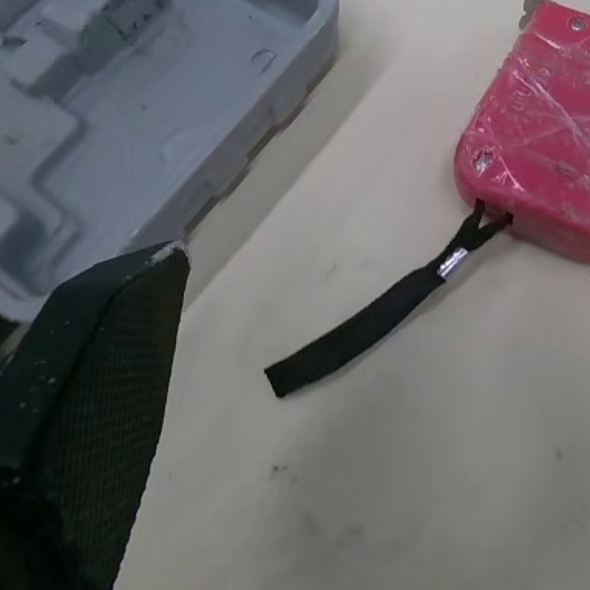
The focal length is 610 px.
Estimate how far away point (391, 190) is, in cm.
15.8
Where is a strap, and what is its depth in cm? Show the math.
Position in the image: (335, 349)
Opposite edges: (275, 393), (488, 222)
Size in pixels = √((488 − 275)² + (393 − 222)²) = 273 px
Physical size ≈ 6.4 cm
Depth = focal length × physical size / size in pixels = 610 × 6.4 / 273 = 14.3 cm
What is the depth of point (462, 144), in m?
0.144
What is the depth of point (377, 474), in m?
0.129
